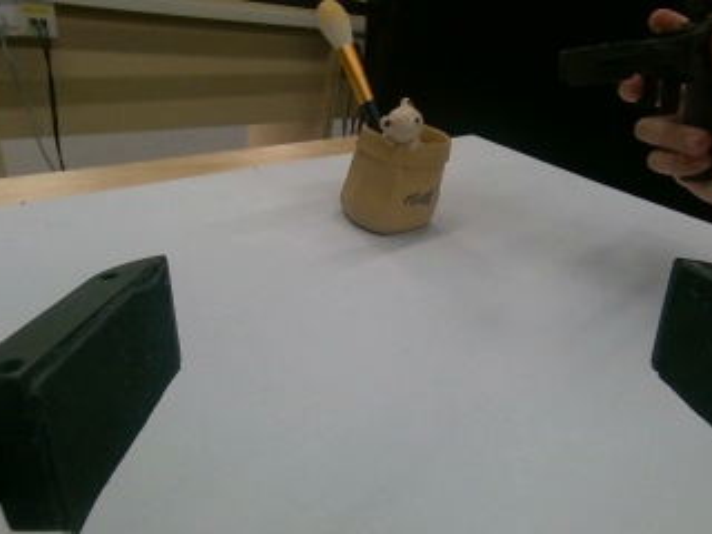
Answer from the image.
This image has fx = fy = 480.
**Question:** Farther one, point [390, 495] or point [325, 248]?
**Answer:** In terms of distance to the camera, between point [390, 495] and point [325, 248] the larger belongs to point [325, 248].

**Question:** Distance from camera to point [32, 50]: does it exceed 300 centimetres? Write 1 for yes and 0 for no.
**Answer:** 0

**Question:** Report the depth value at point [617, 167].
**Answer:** Point [617, 167] sits 99.7 centimetres from the camera.

